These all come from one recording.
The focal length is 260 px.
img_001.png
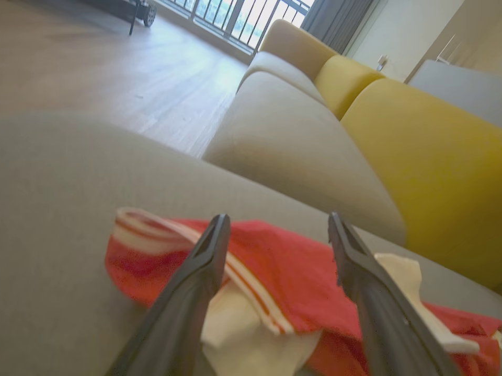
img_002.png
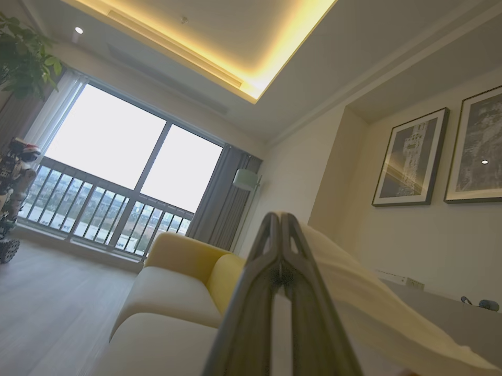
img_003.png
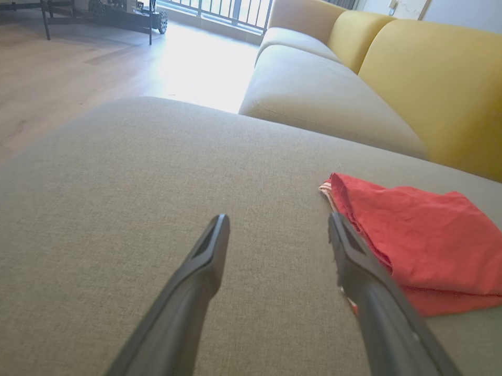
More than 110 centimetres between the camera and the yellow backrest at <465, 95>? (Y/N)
N
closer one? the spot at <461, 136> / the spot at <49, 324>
the spot at <49, 324>
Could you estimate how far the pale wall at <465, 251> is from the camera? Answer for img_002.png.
around 100 centimetres
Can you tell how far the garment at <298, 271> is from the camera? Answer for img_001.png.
around 20 centimetres
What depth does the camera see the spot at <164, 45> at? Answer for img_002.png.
around 292 centimetres
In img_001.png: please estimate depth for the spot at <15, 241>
around 18 centimetres
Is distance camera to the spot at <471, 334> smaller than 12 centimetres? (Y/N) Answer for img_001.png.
N
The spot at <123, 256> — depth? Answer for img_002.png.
around 338 centimetres
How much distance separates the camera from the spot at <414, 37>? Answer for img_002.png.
around 150 centimetres
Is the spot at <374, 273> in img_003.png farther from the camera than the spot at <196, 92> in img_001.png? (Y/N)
N
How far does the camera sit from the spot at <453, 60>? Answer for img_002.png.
around 131 centimetres
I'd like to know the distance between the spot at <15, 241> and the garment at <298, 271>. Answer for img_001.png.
around 20 centimetres
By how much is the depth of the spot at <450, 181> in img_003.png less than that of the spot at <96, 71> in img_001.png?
90 centimetres
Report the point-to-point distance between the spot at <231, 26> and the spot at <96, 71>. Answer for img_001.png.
around 263 centimetres
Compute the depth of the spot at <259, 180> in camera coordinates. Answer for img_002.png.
around 353 centimetres
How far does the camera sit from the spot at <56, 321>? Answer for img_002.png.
around 155 centimetres
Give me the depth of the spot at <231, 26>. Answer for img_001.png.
around 340 centimetres
